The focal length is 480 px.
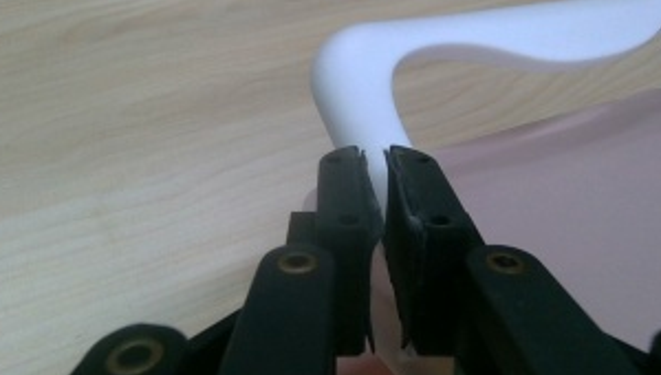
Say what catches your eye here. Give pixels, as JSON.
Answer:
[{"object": "lid", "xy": [633, 199]}, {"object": "handle", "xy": [523, 34]}]

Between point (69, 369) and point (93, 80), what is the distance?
6.90 inches

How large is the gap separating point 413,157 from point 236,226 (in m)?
0.225

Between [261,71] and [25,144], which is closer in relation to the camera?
[25,144]

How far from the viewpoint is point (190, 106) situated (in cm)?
32.4

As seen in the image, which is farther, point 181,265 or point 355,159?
point 181,265

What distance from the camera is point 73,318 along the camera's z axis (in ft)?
0.894

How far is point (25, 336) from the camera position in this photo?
26.3 centimetres

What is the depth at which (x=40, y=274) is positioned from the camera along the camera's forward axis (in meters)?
0.273

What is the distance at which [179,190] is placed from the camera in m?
0.308

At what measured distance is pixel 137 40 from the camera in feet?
1.064

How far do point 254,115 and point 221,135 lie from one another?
28 mm

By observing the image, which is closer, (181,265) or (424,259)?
(424,259)

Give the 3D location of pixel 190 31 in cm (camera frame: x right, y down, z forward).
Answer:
(-10.1, -11.2, 33.8)

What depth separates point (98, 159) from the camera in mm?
297

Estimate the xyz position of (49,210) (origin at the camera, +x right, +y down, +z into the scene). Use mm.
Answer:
(-166, 13, 282)

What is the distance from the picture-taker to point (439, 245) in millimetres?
79

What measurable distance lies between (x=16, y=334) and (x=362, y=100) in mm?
244
